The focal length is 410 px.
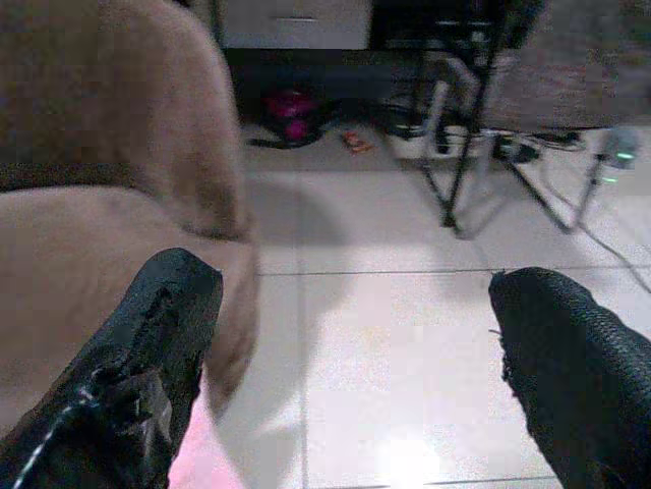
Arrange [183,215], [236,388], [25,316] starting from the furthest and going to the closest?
[236,388]
[183,215]
[25,316]

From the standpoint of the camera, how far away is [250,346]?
0.86 meters

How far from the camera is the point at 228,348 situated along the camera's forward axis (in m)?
0.71

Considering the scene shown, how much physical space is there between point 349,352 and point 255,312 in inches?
11.10

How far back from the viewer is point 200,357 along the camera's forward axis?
89 millimetres

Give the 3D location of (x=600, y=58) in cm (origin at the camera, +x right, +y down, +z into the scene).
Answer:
(61.4, -40.4, 91.3)

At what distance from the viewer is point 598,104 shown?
3.325ft

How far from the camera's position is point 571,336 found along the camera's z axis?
0.07 meters

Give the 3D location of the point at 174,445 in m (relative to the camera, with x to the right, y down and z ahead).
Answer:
(-0.028, 0.039, 0.077)

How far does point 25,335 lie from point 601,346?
2.143ft

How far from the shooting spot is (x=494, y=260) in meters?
1.24

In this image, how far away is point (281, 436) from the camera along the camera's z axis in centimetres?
84.0

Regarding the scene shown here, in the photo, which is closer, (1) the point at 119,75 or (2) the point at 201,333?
(2) the point at 201,333

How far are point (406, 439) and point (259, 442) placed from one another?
30.0 cm

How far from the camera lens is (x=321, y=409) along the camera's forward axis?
88.9cm

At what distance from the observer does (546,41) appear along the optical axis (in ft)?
2.96

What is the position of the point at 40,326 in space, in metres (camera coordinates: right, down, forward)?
(-0.382, 0.116, 0.549)

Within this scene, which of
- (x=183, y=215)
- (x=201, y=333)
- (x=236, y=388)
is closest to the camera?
(x=201, y=333)

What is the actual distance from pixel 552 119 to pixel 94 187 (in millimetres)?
1099

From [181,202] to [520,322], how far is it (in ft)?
2.18

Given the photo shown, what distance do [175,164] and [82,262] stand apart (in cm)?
20.8

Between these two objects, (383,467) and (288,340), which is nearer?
(383,467)

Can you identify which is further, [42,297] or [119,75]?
[119,75]
